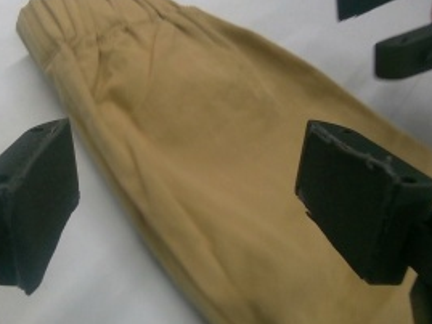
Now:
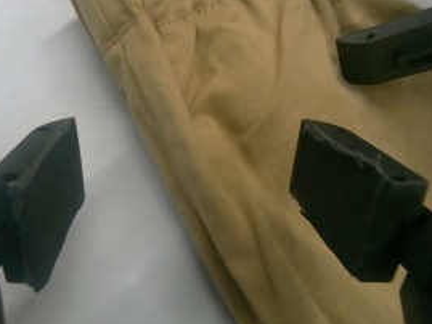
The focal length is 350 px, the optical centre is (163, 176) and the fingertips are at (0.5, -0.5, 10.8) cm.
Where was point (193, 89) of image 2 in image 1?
[99, 87]
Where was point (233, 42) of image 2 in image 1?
[122, 57]
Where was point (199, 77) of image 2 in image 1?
[103, 80]
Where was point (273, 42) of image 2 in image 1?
[149, 55]
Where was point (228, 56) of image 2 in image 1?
[119, 65]
